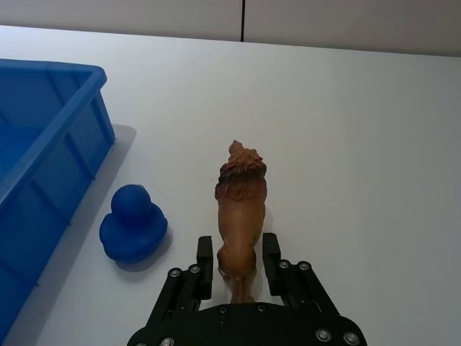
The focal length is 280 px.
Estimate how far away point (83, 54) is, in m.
0.410
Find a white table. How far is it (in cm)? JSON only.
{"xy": [360, 144], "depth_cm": 28.6}
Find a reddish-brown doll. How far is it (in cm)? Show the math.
Position in the image: (241, 194)
Edges: (218, 222), (263, 222)
Size in the image = 263 - 218 = 45 px
Real size ~ 2.7 cm
Distance from the camera = focal length * real size / size in the image = 280 * 2.7 / 45 = 16.8 cm
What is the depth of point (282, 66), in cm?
39.1
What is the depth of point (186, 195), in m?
0.243
